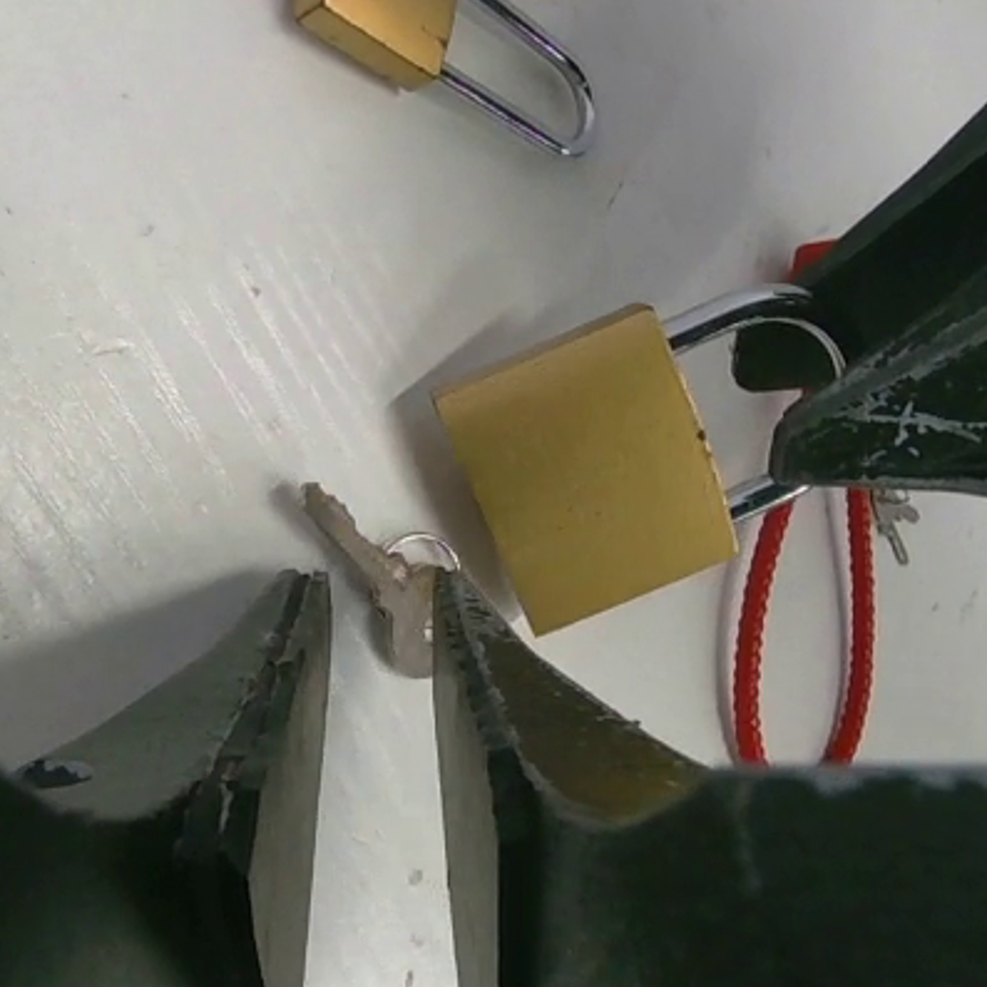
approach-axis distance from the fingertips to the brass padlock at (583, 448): 1.0in
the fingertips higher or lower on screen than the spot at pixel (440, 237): lower
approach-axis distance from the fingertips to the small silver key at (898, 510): 3.5in
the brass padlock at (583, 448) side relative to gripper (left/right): right
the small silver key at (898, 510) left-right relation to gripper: right
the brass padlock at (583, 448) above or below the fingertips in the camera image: above
